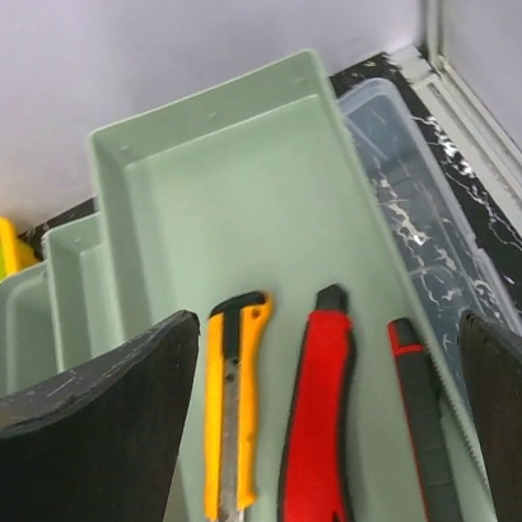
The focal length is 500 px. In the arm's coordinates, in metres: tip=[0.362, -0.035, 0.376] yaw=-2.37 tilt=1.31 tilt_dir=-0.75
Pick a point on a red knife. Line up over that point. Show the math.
Red knife: at (317, 441)
Going straight down, the gripper lands at: (390, 405)
Gap right in the image ≈ -0.036 m
Gap up in the image ≈ -0.020 m
Image right, in the arm's axes = (cos(yaw), sin(yaw)) = (cos(-2.37), sin(-2.37)) = (-0.717, -0.697)
Image up, in the arm's axes = (-sin(yaw), cos(yaw)) = (0.697, -0.717)
Move = gap right × image right + gap up × image up = -0.036 × (-0.717, -0.697) + (-0.020) × (0.697, -0.717) = (0.012, 0.039) m
New position = tip + move = (0.362, -0.035) + (0.012, 0.039) = (0.374, 0.004) m
Distance to move = √(0.012² + 0.039²) = 0.041 m
Lined up already (within 0.02 m)? 0.041 ≥ 0.02, so no
